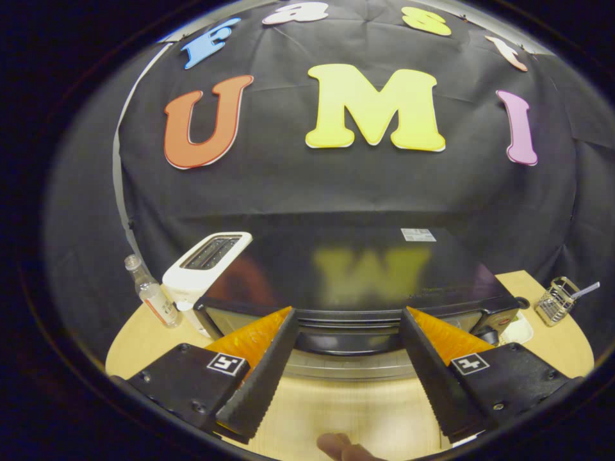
What depth does the camera see the black toaster oven at (351, 282) at?
[1] 129 mm [2] 275 mm [3] 188 mm [4] 401 mm

3

Which one is deeper in the image, the door handle at (348, 342) or the surface at (372, 84)?
[1] the door handle at (348, 342) [2] the surface at (372, 84)

2

Does the surface at (318, 292) fall at a range of less than 100 mm from the camera?
[1] No [2] Yes

1

Give me the range from the camera to the surface at (401, 335).
[1] 45 mm [2] 122 mm [3] 27 mm [4] 74 mm

2

How far off is the surface at (248, 209) from whoever took this picture?
[1] 913 mm [2] 495 mm

2

How far from the black toaster oven at (351, 282) is the door handle at (348, 342)?
[1] 49 mm [2] 71 mm [3] 34 mm [4] 103 mm

2

Judging from the image, how far is the surface at (401, 335) from the surface at (248, 209)?
[1] 122 mm [2] 236 mm [3] 63 mm [4] 455 mm

4

Which object, the surface at (344, 355) or the surface at (467, 251), has more distance to the camera?
[1] the surface at (344, 355) [2] the surface at (467, 251)

2

